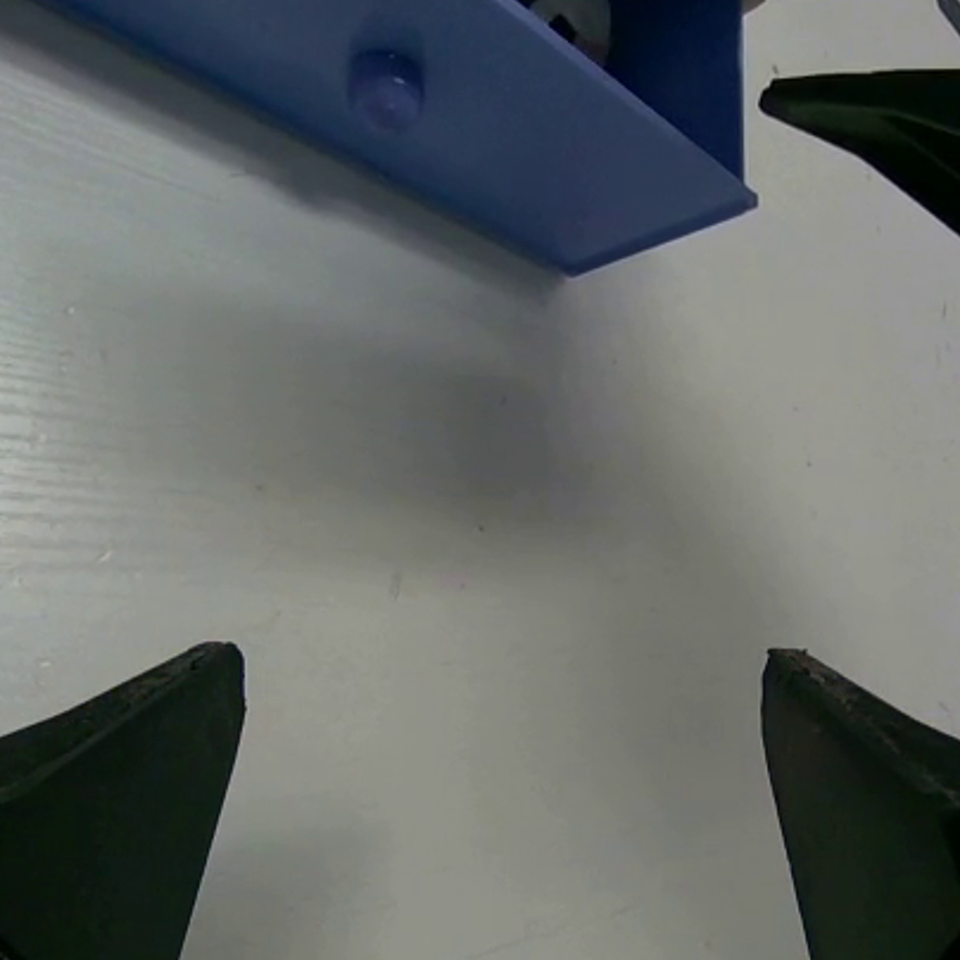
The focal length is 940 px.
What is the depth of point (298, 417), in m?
0.249
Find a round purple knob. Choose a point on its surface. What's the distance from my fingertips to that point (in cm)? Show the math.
Where the fingertips would meet: at (497, 667), depth ≈ 14.9 cm
Round purple knob: at (383, 77), depth ≈ 22.4 cm
Ahead = object depth − fingertip depth = 22.4 − 14.9 = 7.5 cm
Right of the fingertips ≈ -3.0 cm
Down from the fingertips ≈ -13.4 cm
Distance = √(ahead² + right² + down²) = √(7.5² + (-3.0)² + (-13.4)²) = 15.6 cm
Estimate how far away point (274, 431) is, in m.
0.243
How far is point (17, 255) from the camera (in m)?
0.200
